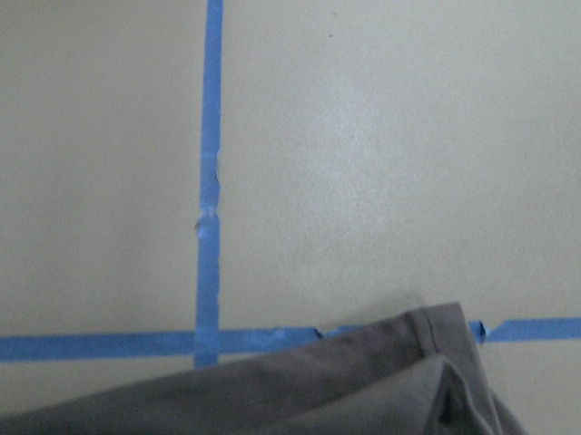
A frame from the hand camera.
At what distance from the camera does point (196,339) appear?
The camera is 0.179 m from point (196,339).
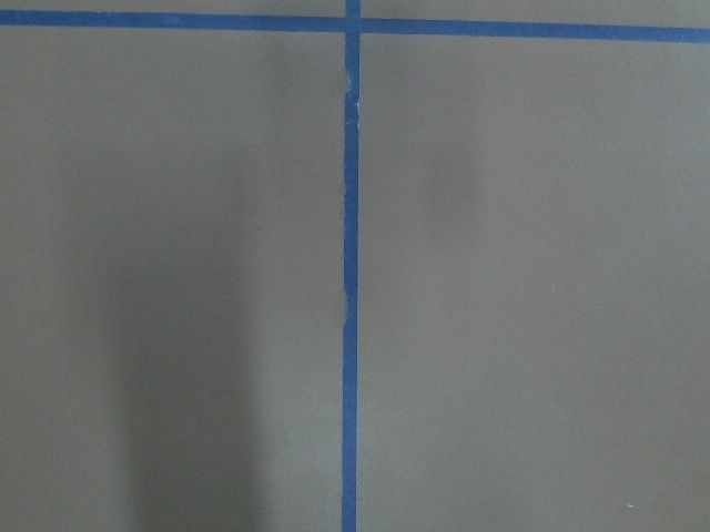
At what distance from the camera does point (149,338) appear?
The camera is 0.351 m from point (149,338).
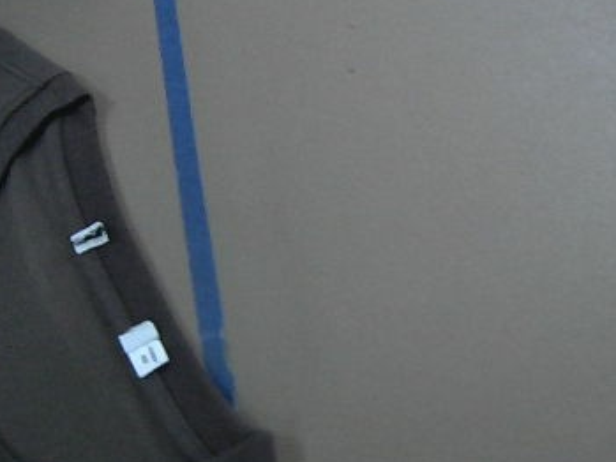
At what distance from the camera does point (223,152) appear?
The camera is 0.337 m from point (223,152).
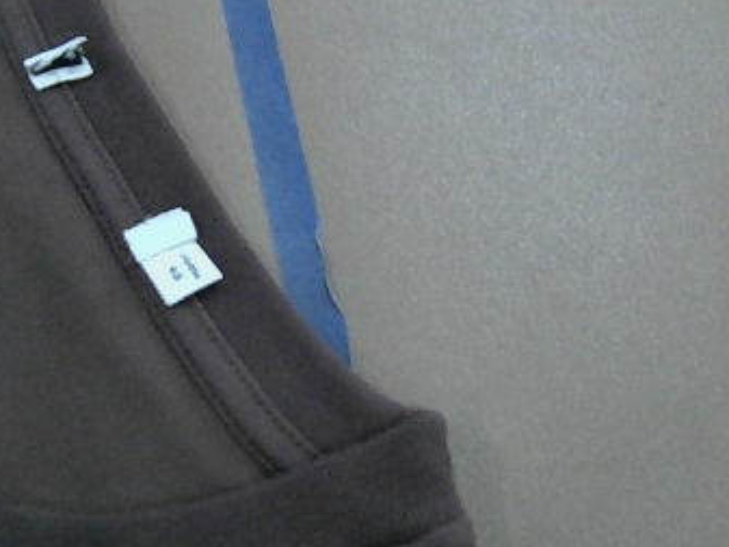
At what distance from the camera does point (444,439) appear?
The camera is 0.176 m from point (444,439).
